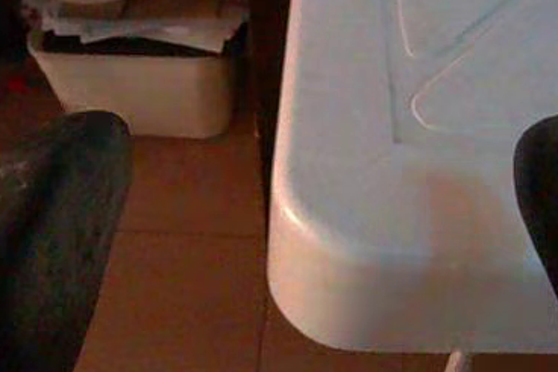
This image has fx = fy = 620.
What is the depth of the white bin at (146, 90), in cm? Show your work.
Real size ~ 27.9 cm
Opposite edges: (46, 77), (232, 102)
Size in pixels = sqrt((232 - 46)**2 + (102 - 77)**2) = 188 px
Depth = focal length * real size / size in pixels = 620 * 27.9 / 188 = 92.0 cm
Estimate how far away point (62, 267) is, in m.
0.07
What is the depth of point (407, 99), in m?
0.16
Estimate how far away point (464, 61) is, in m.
0.17
